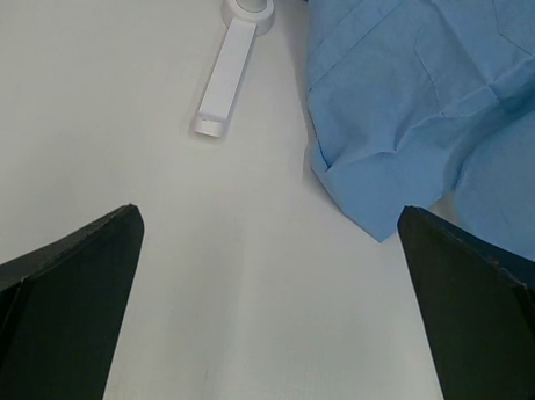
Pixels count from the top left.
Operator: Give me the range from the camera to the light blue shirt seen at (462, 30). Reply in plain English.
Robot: Its depth is about 14.4in.
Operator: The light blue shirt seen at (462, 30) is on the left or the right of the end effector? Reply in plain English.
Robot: Going by the photo, right.
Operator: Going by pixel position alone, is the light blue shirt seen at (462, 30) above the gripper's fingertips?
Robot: Yes.
